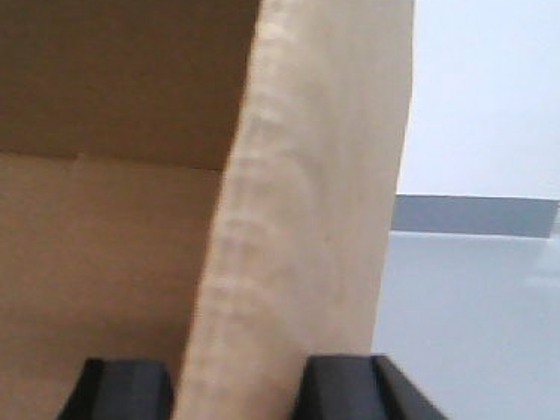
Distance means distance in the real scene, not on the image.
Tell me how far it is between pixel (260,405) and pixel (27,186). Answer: About 307 mm.
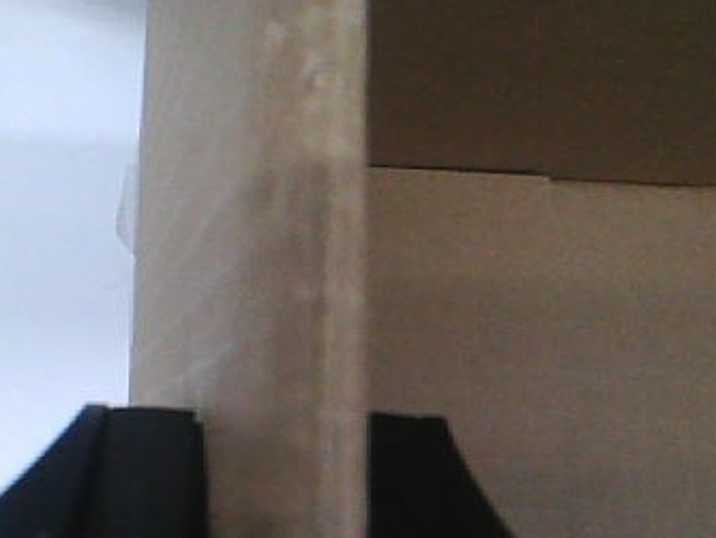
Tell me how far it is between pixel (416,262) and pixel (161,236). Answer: About 188 mm.
